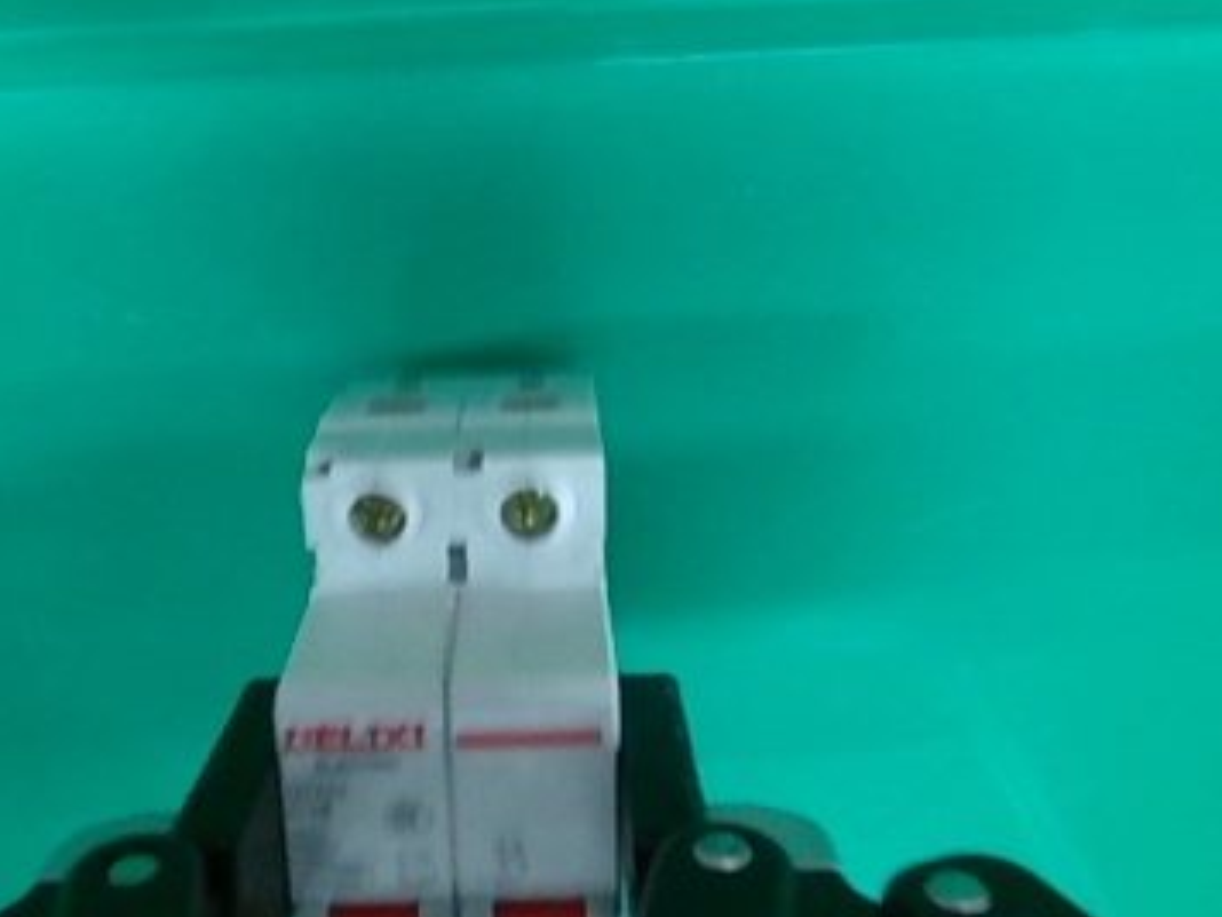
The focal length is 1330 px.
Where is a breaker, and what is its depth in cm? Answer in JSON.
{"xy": [444, 712], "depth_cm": 14.5}
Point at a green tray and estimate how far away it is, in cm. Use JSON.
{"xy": [1093, 276], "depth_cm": 20.4}
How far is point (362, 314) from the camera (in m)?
0.205
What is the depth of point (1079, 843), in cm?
23.7
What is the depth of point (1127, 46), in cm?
19.4
